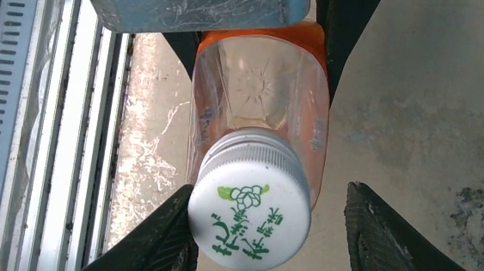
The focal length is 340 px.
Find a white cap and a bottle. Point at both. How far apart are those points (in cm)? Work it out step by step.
White cap: pixel (249, 200), depth ≈ 7.6 cm
Bottle: pixel (257, 146), depth ≈ 8.2 cm
Offset in the image plane ≈ 1.1 cm
Depth offset = 8.2 - 7.6 = 0.6 cm
Distance = √(offset in the image plane² + depth offset²) = √(1.1² + 0.6²) = 1.3 cm
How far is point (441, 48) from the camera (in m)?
0.38
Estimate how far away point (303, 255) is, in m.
0.36
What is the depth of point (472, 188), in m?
0.37
